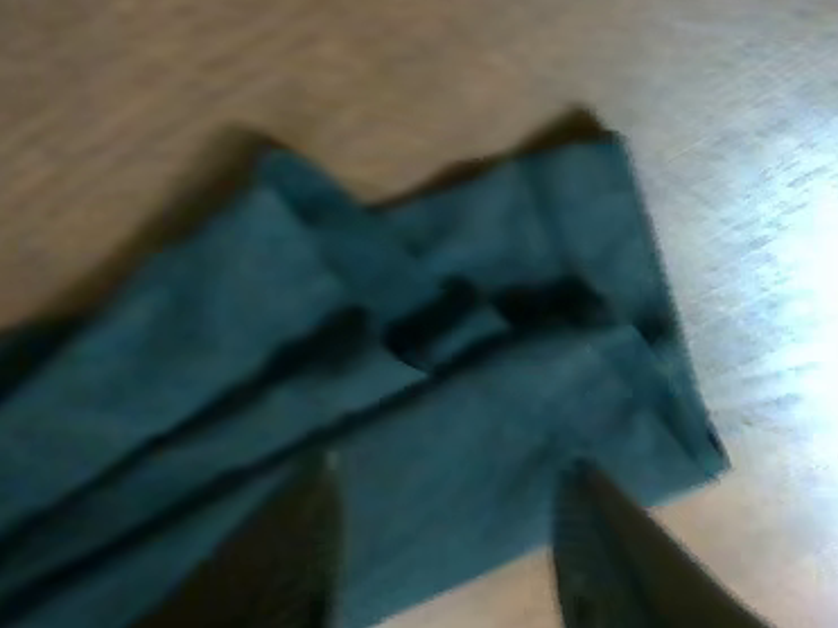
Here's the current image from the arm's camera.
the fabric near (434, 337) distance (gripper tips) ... 115 mm.
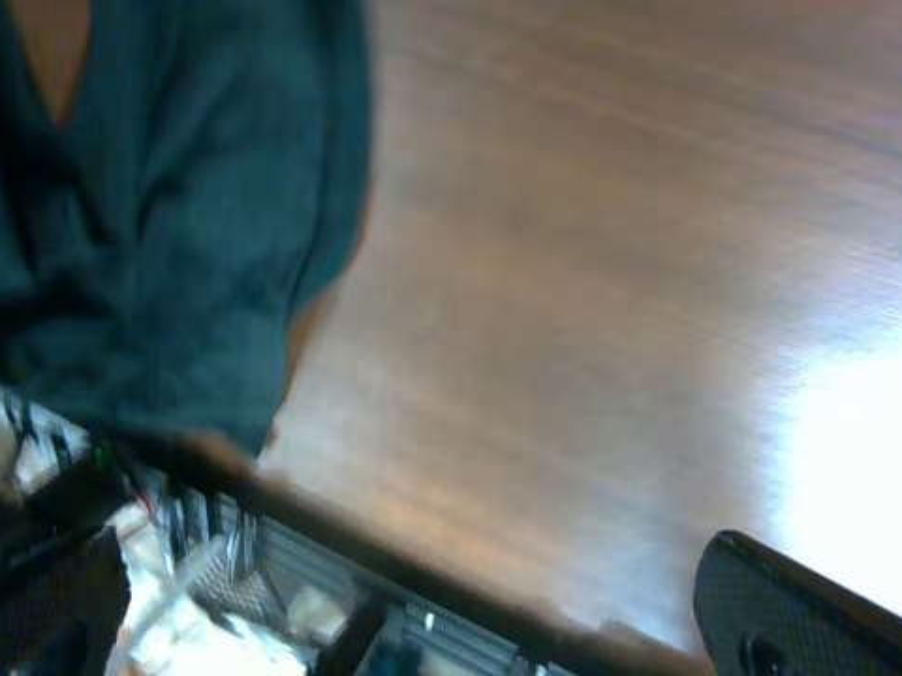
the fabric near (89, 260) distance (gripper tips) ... 375 mm.
